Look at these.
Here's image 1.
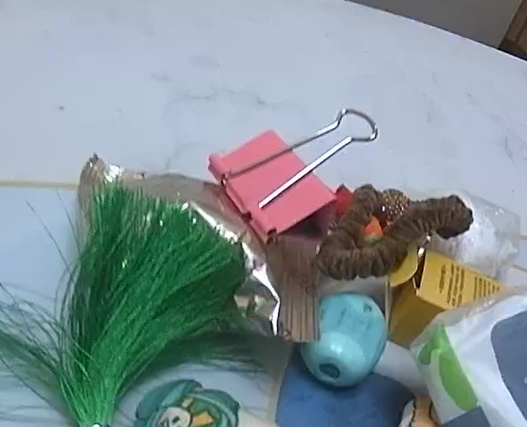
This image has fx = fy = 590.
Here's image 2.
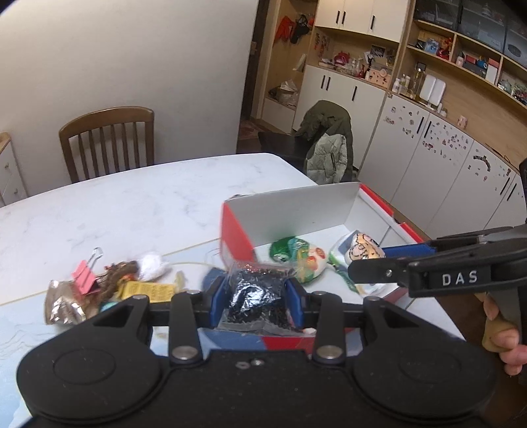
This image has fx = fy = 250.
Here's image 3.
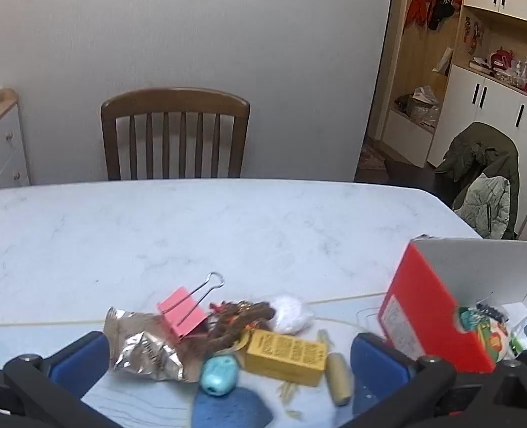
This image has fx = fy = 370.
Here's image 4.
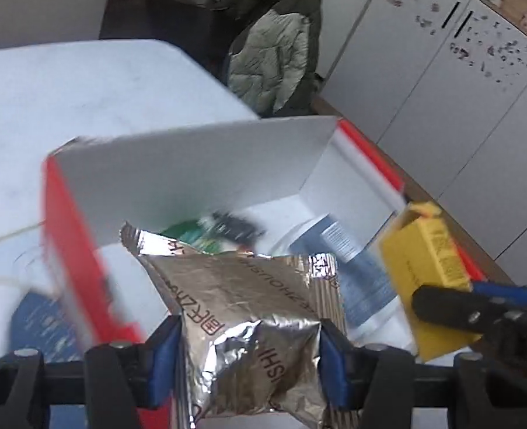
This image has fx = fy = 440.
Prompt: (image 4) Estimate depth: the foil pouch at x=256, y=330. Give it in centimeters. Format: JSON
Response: {"value_cm": 13.2}

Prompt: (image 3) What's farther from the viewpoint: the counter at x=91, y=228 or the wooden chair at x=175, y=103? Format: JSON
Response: {"value": "wooden chair"}

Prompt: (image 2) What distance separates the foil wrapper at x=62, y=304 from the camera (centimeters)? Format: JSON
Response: {"value_cm": 22.9}

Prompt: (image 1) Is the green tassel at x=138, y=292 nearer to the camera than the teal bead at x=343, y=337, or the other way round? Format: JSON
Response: {"value": "green tassel"}

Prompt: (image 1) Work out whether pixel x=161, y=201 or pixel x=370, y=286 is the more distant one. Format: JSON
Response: {"value": "pixel x=370, y=286"}

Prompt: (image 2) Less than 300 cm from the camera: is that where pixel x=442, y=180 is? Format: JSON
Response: {"value": true}

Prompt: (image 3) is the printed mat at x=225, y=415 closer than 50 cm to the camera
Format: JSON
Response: {"value": true}

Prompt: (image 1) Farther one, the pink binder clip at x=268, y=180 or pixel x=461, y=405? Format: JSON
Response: {"value": "pink binder clip at x=268, y=180"}

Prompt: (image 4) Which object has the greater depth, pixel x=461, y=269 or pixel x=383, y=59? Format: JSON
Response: {"value": "pixel x=383, y=59"}

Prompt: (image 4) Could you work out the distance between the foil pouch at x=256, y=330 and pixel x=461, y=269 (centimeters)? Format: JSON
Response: {"value_cm": 12.6}

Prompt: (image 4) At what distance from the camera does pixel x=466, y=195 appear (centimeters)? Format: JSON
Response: {"value_cm": 180.2}

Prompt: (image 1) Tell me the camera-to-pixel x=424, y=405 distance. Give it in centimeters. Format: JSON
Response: {"value_cm": 18.9}

